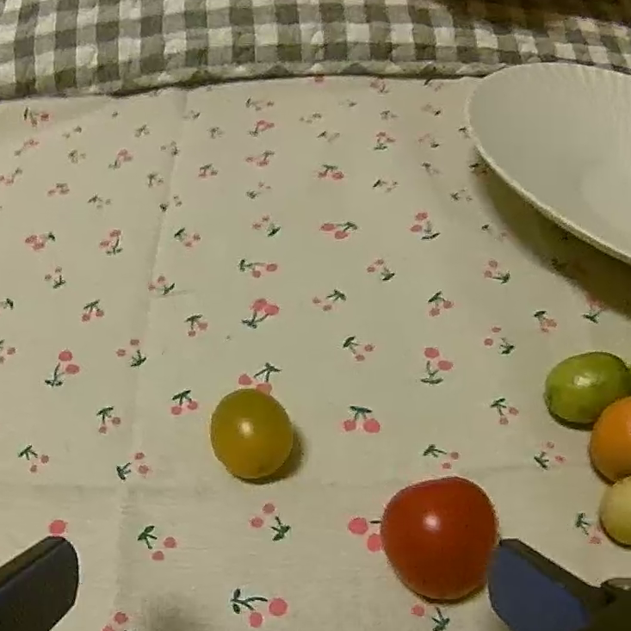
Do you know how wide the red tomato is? 3.6 centimetres
